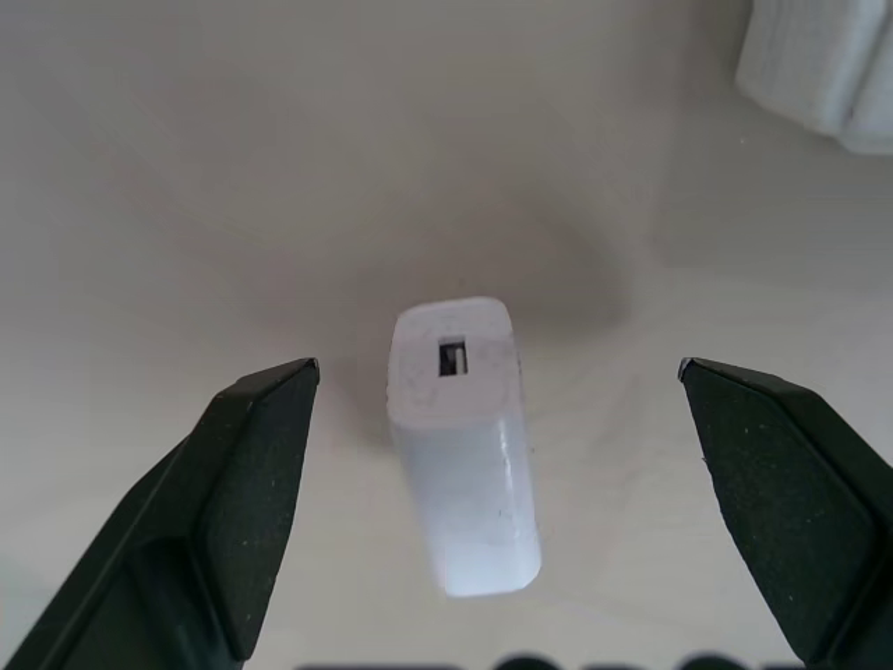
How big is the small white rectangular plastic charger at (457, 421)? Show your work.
True span ≈ 6.0 cm
Opposite edges: (444, 302), (476, 594)
Span in pixels = √((476 - 444)² + (594 - 302)²) = 294 px
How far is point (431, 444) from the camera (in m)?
0.092
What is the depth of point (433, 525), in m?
0.103
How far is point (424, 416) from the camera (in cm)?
9.1
